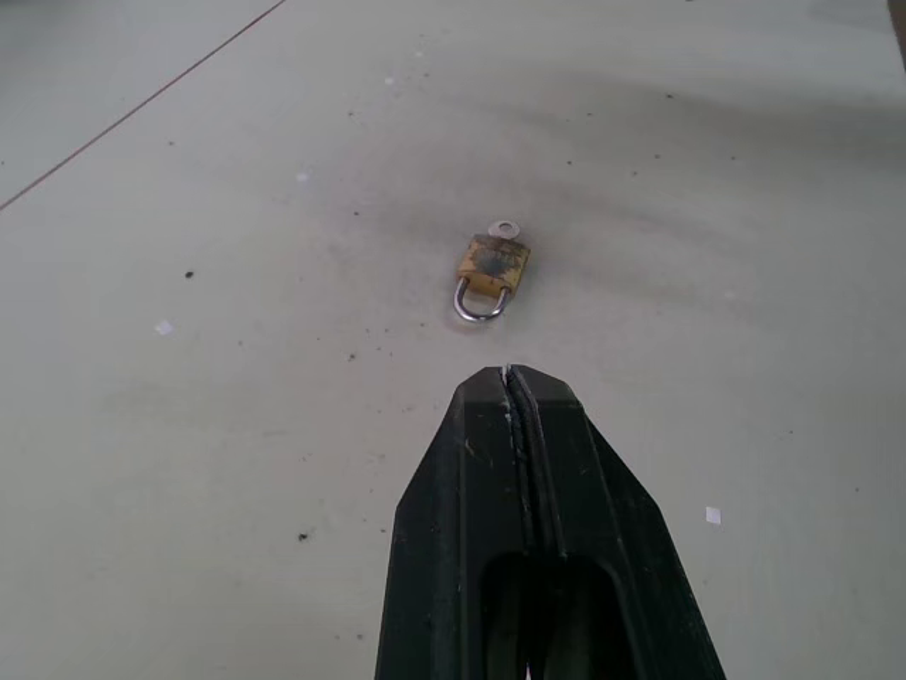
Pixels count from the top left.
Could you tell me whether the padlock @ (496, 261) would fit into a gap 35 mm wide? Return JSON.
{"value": true}
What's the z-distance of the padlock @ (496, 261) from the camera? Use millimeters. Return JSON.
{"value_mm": 217}
